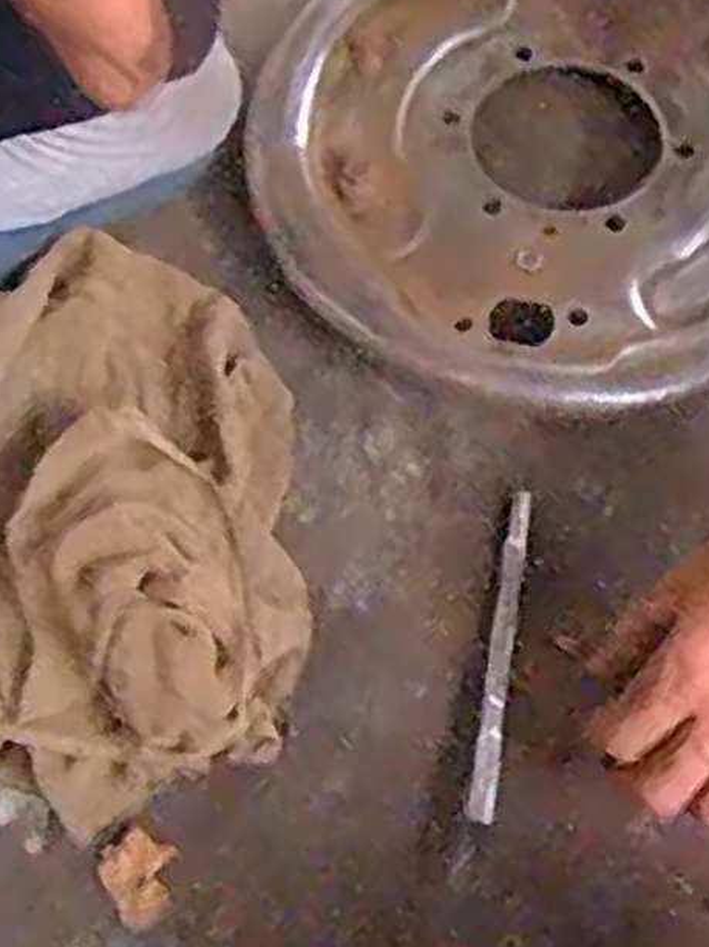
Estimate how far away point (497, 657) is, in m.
0.496
